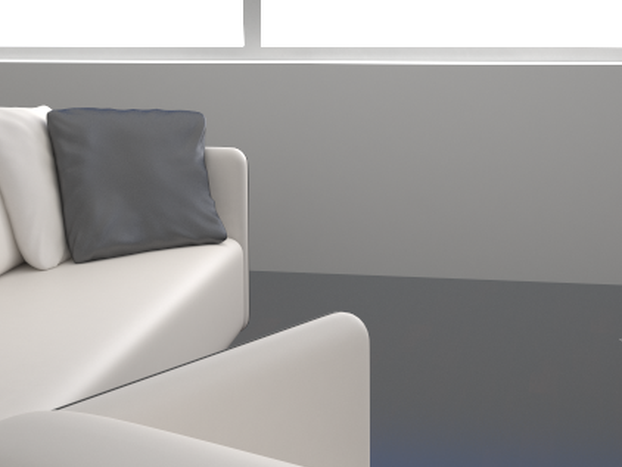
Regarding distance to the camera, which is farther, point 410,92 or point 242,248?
point 410,92

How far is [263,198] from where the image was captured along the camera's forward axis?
5416 mm

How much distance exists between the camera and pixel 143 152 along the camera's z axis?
4.02 metres

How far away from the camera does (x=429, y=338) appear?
4.42 m

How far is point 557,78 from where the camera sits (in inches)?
200

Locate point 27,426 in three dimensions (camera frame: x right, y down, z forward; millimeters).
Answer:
(-298, 201, 1394)

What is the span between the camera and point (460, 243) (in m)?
5.29

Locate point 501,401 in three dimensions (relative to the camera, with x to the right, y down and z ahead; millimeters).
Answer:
(540, 469, 3756)

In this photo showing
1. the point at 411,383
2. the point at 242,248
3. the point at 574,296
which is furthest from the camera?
the point at 574,296

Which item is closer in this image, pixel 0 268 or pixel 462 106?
pixel 0 268

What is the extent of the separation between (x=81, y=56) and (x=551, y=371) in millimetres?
2684

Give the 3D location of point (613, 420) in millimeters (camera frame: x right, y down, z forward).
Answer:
(817, 499, 3590)

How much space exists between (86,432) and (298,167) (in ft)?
13.2

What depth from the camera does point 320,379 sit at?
195cm

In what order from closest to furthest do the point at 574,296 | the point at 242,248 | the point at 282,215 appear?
1. the point at 242,248
2. the point at 574,296
3. the point at 282,215

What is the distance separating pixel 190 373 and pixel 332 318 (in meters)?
0.33

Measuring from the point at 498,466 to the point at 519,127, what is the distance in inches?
85.2

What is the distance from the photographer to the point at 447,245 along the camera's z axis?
5.30m

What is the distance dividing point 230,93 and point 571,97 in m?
1.39

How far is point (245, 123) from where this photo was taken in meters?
5.38

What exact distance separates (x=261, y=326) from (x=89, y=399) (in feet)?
9.74

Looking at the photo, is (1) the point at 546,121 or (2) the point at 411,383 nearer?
(2) the point at 411,383

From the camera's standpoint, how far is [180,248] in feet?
13.1
